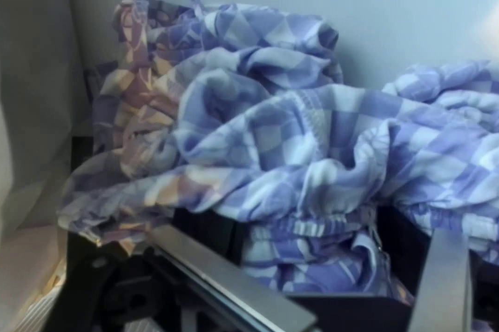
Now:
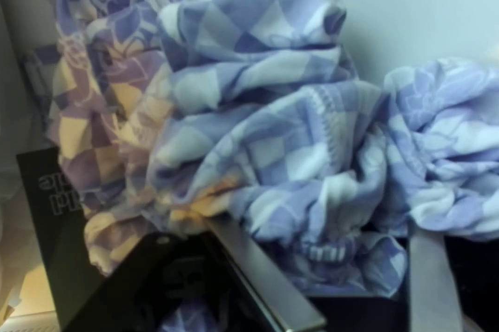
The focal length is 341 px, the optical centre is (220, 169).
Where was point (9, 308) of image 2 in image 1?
[57, 277]
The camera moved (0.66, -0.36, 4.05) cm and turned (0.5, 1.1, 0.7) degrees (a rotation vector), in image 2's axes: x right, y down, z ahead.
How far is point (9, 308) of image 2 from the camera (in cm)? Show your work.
Match in image 1: (57, 277)
Lens distortion: small
Without the rotation = (57, 277) rotated by (-0.5, -1.1, -0.7) degrees = (50, 283)
Shift in x = 50 - 9 = 41 px
Pixels from centre = 50 - 220 = -170 px
Depth = (focal length * move right - pixels from centre * move ahead) / shift = (341 * 0.66 - (-170) * 4.05) / 41 = (225.06 - (-688.5)) / 41 = 913.56 / 41 = 22.3 cm
